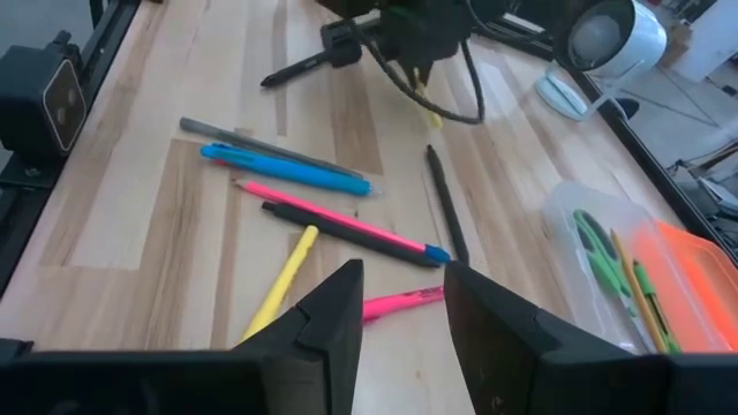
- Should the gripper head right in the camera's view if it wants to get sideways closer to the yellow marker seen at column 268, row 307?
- No
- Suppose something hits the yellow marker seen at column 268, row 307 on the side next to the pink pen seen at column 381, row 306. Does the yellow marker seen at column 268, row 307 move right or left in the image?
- Left
